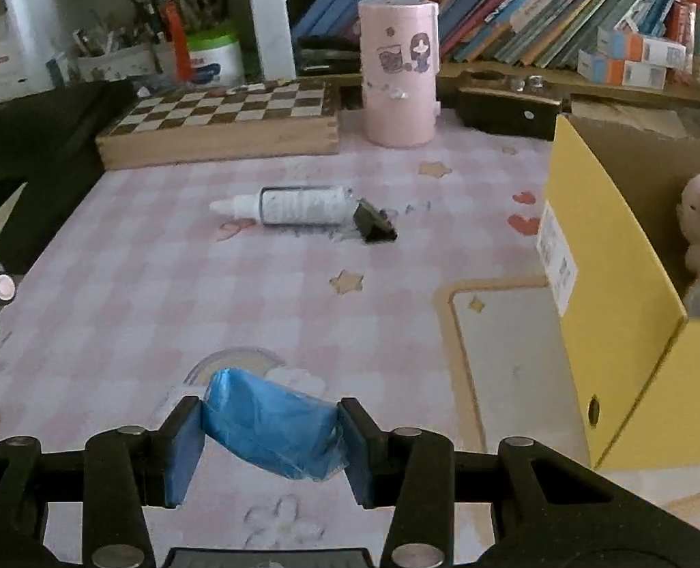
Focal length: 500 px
closer to camera: the spot at (576, 233) or the spot at (520, 244)?
[a] the spot at (576, 233) [b] the spot at (520, 244)
Answer: a
The spot at (74, 555) vs the spot at (245, 332): is the first one nearer the camera?
[a] No [b] Yes
Answer: b
Which one is more in the foreground, the spot at (115, 312) or the spot at (108, 76)?
[a] the spot at (108, 76) [b] the spot at (115, 312)
Answer: b
Could you estimate how far the spot at (115, 297) is from the camera?
[a] 37.3 cm [b] 23.3 cm
Answer: a
Compute the norm of the vector from the spot at (74, 555) to the spot at (520, 244).
[a] 67.1 cm [b] 38.8 cm [c] 22.4 cm
Answer: b
